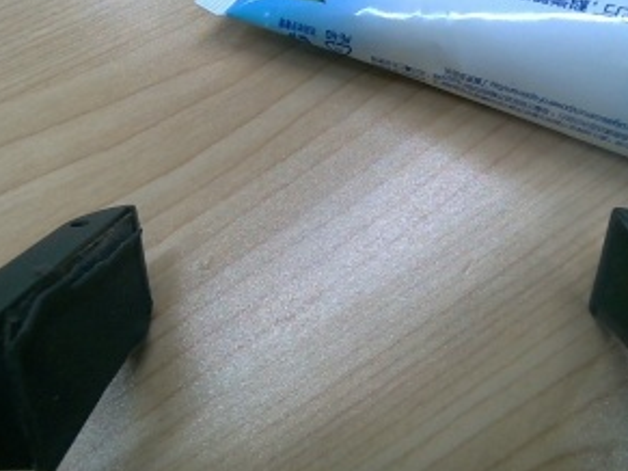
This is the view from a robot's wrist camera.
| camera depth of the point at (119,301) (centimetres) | 8 |
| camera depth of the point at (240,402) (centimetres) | 9 |
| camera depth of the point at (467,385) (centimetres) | 9 |
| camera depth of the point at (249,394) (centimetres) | 9 |
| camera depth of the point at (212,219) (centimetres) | 11 |
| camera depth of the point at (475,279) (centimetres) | 10 |
